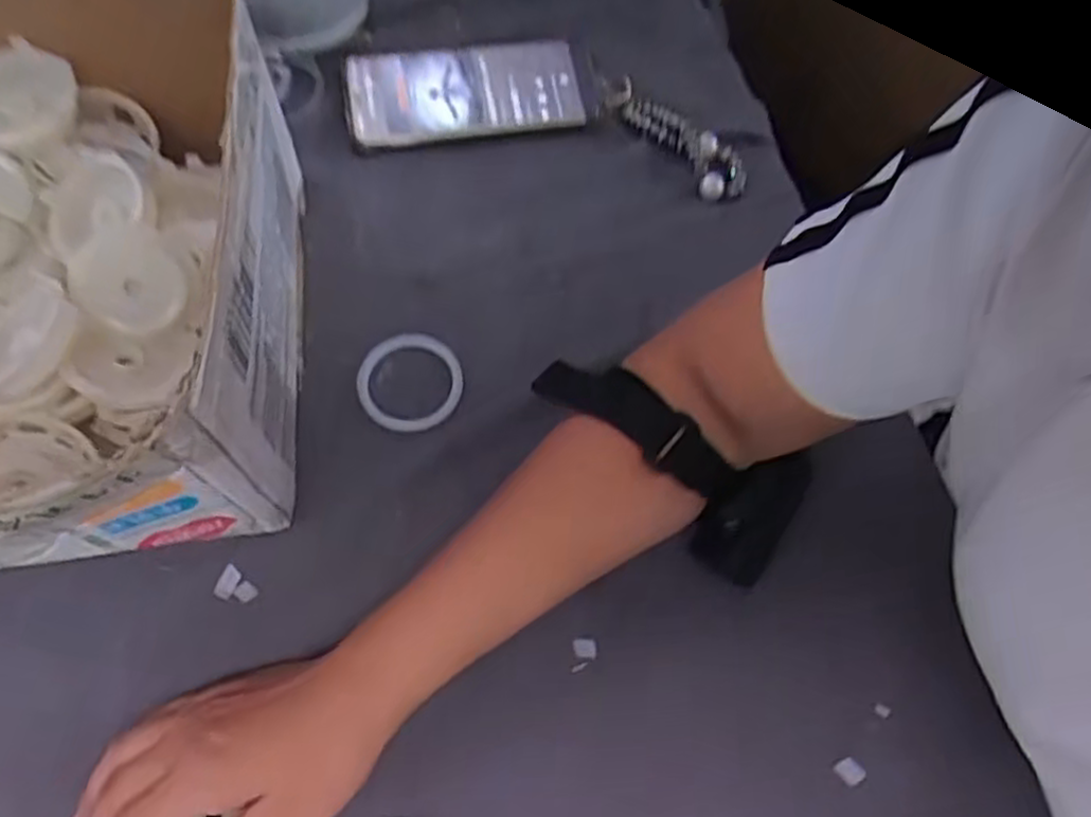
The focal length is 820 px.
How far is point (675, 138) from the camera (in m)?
0.496
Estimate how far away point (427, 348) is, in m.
0.457
